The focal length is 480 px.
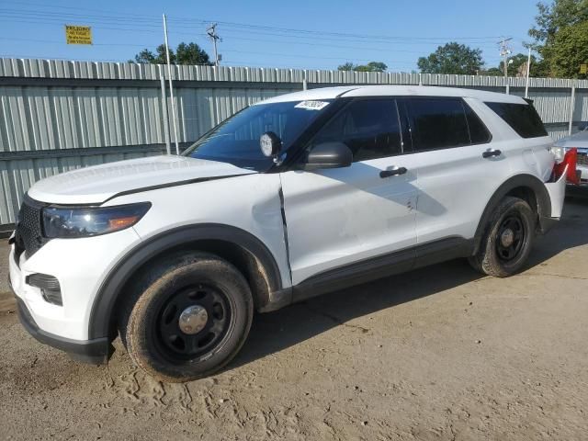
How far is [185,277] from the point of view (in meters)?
2.85

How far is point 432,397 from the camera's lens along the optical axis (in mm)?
2822

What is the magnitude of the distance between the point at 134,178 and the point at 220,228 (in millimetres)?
606

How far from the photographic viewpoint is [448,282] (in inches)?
187

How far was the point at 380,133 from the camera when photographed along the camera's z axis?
3750 millimetres

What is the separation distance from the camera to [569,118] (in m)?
15.3

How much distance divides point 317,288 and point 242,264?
1.87 ft

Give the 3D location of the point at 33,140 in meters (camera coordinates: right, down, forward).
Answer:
(-4.05, -1.25, 7.51)

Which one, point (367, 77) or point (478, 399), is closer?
point (478, 399)

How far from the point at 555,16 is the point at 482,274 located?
1519 inches

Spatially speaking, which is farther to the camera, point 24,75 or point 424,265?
point 24,75

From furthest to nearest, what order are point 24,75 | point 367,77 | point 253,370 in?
point 367,77
point 24,75
point 253,370

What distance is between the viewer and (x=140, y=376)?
3143mm

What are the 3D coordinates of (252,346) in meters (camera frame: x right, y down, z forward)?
(-0.30, 0.92, 3.52)

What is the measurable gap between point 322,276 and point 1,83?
6.33 m

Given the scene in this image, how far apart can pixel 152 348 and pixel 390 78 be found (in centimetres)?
1004

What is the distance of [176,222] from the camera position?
279 centimetres

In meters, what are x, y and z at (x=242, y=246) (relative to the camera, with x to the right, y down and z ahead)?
(-0.33, 0.16, 3.02)

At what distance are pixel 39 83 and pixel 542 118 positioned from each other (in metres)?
13.4

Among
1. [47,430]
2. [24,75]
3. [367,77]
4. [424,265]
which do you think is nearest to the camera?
[47,430]

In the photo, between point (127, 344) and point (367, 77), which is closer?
point (127, 344)

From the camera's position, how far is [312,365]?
3.23 metres

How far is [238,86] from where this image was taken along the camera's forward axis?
923cm
